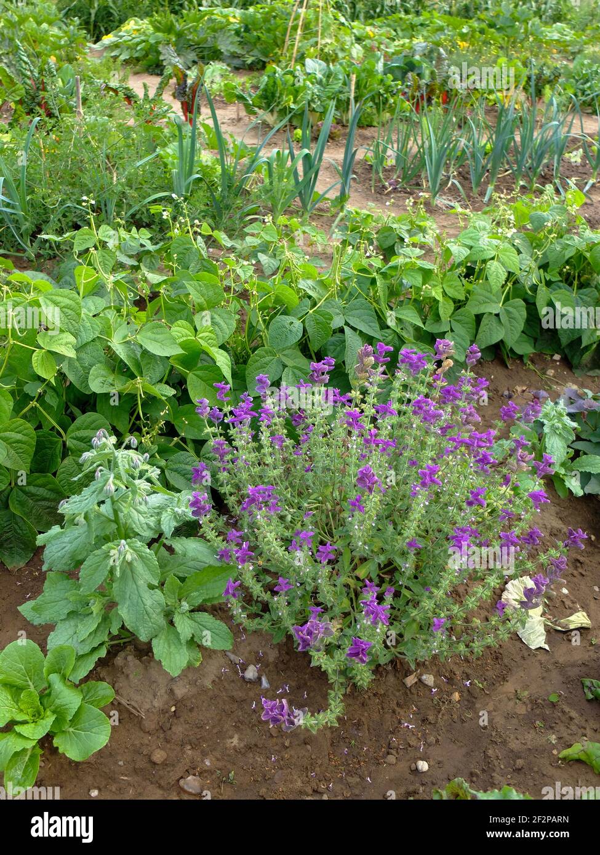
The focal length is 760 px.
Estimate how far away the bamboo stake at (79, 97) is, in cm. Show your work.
Edges: (76, 75), (80, 119)
True size ≈ 22.3 cm
Size in pixels = √((80 - 76)² + (119 - 75)²) = 44 px
Depth = focal length · true size / size in pixels = 760 · 22.3 / 44 = 385.2 cm
